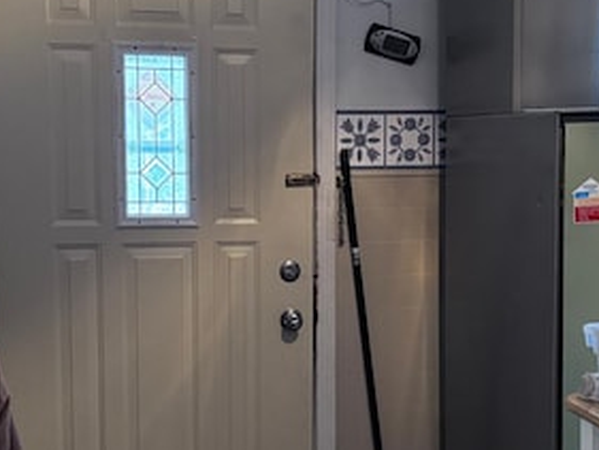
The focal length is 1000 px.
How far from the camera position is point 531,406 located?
8.42ft

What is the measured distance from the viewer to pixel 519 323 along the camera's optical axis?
2637 millimetres

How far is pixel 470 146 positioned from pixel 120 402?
4.24 feet

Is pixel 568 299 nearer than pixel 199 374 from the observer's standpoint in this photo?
Yes

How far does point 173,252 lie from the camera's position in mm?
3026

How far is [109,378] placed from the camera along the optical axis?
3006 millimetres

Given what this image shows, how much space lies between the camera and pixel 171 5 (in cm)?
300

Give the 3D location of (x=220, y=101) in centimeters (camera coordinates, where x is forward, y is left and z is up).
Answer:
(304, 24, 37)

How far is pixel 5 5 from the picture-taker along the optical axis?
290 centimetres

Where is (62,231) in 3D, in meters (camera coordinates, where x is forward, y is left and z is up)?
(2.96, 0.69, -0.02)

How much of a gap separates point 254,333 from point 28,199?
78 centimetres

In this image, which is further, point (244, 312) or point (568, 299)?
point (244, 312)

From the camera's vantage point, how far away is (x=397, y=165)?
3.17 m

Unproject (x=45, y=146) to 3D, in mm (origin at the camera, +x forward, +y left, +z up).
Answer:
(2941, 735, 227)

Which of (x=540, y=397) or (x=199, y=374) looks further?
(x=199, y=374)

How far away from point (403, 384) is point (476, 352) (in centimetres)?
37

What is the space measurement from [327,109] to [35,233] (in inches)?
37.4

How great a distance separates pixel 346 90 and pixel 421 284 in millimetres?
657

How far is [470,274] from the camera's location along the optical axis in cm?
294

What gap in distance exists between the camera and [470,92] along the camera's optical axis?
295cm

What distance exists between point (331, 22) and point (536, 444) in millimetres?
1402
